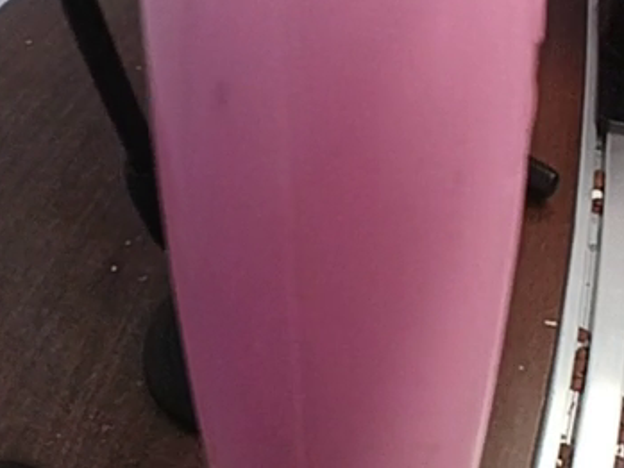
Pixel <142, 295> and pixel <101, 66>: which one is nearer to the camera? pixel <101, 66>
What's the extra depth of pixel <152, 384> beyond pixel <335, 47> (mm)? about 274 mm
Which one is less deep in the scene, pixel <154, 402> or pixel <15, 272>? pixel <154, 402>
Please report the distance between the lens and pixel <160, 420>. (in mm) about 312 mm
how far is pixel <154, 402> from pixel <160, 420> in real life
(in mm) about 12 mm
